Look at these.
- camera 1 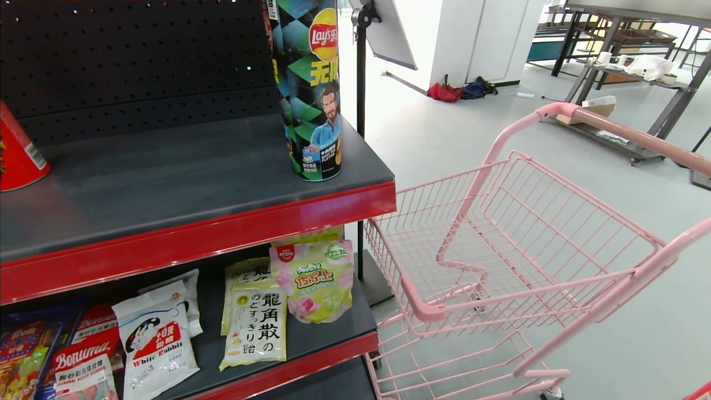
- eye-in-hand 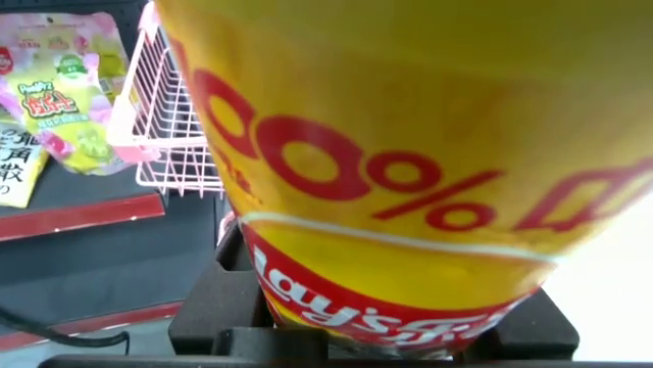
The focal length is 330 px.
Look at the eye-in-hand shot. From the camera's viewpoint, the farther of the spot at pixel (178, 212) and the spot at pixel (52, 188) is the spot at pixel (178, 212).
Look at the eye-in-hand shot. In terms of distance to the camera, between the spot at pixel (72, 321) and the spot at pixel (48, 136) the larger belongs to the spot at pixel (72, 321).
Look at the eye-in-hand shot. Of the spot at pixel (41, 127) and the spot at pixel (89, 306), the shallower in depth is the spot at pixel (41, 127).
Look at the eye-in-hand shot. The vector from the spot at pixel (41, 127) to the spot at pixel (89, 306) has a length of 543 millimetres.
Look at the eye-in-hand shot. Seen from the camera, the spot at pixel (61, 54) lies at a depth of 468 millimetres.
